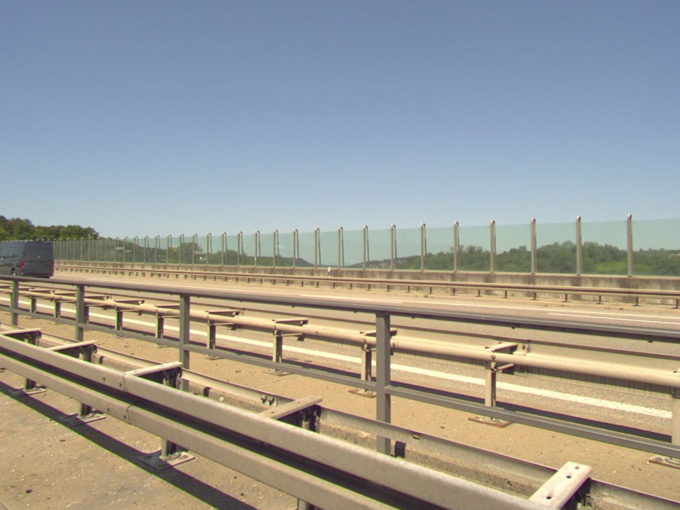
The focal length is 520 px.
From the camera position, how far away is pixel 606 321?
47.1 feet

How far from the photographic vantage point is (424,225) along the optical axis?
89.7 ft

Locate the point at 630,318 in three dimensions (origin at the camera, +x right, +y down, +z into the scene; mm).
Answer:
(8734, 1857, 15539)

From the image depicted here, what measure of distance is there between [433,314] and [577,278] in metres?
9.94

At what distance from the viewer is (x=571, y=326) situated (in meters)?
12.8

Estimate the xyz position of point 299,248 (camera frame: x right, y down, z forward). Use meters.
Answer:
(-2.62, -0.39, 34.23)

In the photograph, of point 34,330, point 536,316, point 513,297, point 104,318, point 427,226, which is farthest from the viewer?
point 427,226

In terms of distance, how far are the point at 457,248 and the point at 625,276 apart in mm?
7778

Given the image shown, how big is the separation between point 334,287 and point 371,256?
3135 mm

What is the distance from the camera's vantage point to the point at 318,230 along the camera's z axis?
3285cm

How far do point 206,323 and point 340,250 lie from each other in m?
23.9

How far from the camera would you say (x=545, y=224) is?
76.4 ft

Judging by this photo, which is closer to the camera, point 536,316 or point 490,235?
point 536,316

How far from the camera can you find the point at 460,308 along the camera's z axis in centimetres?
1900

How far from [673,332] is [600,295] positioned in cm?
903

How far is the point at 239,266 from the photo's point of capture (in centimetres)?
3798

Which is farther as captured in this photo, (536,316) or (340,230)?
(340,230)

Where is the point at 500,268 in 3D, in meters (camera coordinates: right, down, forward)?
(7.69, 0.65, 24.82)

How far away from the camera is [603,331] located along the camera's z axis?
38.8 ft

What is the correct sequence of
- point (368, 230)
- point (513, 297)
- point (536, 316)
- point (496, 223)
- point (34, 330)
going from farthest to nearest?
point (368, 230)
point (496, 223)
point (513, 297)
point (536, 316)
point (34, 330)

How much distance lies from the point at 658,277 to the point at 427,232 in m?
10.9

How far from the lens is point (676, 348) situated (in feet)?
30.4

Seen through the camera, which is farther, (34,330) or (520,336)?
(520,336)
